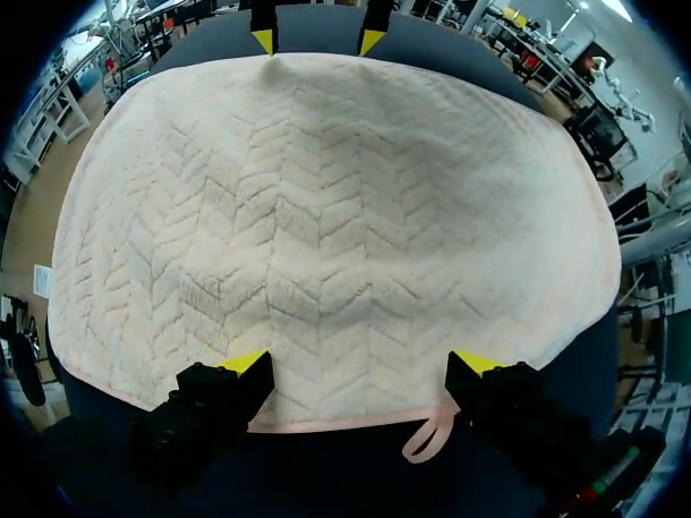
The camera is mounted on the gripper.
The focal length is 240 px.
<question>How far is the spot at pixel x=356, y=166 from me, looking through this camera?
Options: 21 centimeters | 15 centimeters | 7 centimeters | 10 centimeters</question>
<answer>15 centimeters</answer>
<question>Assess if the spot at pixel x=329, y=390 is at a larger distance from the camera than the spot at pixel x=401, y=64.
Options: No | Yes</question>
<answer>No</answer>
<question>Along the viewing direction, how far away is the spot at pixel x=454, y=368?
Options: 3 centimeters | 10 centimeters | 5 centimeters | 1 centimeter</question>
<answer>10 centimeters</answer>
<question>Depth comparison between the spot at pixel x=353, y=70 and the spot at pixel x=292, y=183: which is farther?
Options: the spot at pixel x=353, y=70 | the spot at pixel x=292, y=183</question>
<answer>the spot at pixel x=353, y=70</answer>
